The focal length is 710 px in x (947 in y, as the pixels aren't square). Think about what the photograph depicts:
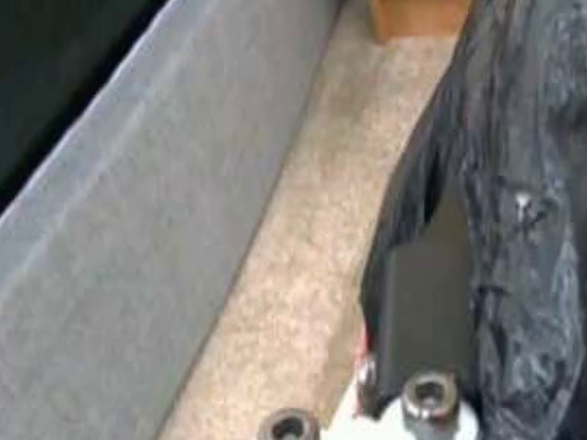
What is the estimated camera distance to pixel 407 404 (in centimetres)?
9.3

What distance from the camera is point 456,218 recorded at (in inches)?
4.59

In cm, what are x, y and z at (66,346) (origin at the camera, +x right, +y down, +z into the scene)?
(-15.2, 6.6, 52.4)

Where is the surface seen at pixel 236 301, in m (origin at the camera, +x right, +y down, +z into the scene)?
(-0.050, 0.058, 0.688)

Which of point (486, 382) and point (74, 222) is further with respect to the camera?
point (74, 222)

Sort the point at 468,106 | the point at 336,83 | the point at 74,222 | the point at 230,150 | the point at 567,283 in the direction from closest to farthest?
the point at 567,283 → the point at 468,106 → the point at 74,222 → the point at 230,150 → the point at 336,83

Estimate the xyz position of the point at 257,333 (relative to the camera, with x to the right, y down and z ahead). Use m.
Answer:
(-0.028, 0.077, 0.653)

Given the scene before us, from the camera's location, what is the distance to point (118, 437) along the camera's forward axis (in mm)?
564

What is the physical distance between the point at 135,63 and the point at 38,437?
237mm

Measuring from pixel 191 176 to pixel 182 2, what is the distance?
12.5cm

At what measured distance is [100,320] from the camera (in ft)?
1.804

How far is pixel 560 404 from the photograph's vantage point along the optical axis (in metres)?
0.086

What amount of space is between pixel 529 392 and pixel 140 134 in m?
0.525

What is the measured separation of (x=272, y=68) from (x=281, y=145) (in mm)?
62

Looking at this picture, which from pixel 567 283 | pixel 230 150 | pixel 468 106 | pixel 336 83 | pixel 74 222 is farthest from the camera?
pixel 336 83

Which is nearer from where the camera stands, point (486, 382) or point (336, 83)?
point (486, 382)

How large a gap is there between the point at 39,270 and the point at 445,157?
1.388 feet

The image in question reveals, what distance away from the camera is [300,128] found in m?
0.834

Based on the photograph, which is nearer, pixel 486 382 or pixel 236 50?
pixel 486 382

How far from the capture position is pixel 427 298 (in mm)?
109

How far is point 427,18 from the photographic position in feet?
2.855

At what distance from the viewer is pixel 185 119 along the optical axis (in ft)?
2.097

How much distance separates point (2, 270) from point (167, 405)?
0.170 m
